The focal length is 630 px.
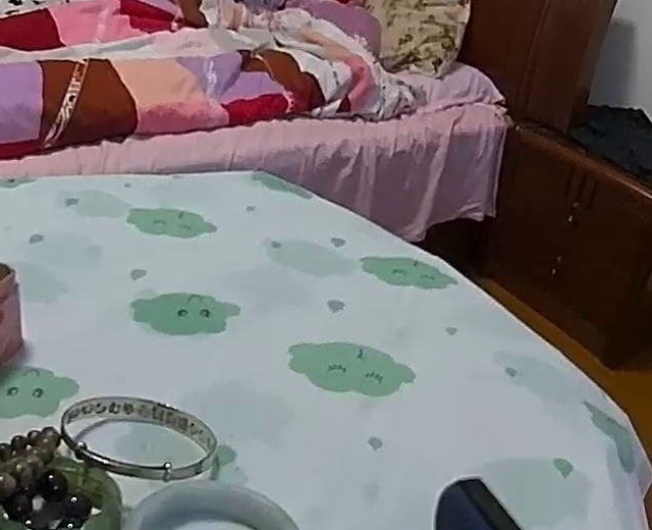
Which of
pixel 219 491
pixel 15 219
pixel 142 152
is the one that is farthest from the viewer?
pixel 142 152

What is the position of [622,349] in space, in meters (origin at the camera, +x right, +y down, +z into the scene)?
(0.799, 0.201, 1.514)

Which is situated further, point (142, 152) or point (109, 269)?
point (142, 152)

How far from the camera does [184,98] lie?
1176mm

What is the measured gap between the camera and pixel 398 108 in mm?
1492

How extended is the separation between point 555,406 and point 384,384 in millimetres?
104

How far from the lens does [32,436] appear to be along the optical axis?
25.5cm

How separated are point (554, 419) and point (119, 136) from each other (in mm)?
952

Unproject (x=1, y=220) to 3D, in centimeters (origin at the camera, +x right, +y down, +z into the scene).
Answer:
(-25.1, -3.8, 44.1)

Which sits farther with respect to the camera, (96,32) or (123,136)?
(96,32)

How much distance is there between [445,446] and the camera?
0.998 feet

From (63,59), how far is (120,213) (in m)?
0.792

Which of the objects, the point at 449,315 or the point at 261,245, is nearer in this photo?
the point at 449,315

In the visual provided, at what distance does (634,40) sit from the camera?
1635 mm

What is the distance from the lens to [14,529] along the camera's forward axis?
18.9cm

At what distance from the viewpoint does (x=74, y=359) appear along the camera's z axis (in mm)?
324

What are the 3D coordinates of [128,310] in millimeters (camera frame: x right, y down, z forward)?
(-121, 28, 371)

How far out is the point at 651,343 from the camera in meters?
1.656

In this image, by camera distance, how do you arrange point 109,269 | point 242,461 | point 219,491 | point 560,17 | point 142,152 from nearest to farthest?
1. point 219,491
2. point 242,461
3. point 109,269
4. point 142,152
5. point 560,17

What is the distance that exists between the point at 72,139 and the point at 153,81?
0.228 meters

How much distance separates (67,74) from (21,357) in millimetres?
879

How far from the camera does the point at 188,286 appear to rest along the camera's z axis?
15.83 inches

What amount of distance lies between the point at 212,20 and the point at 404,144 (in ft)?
2.234
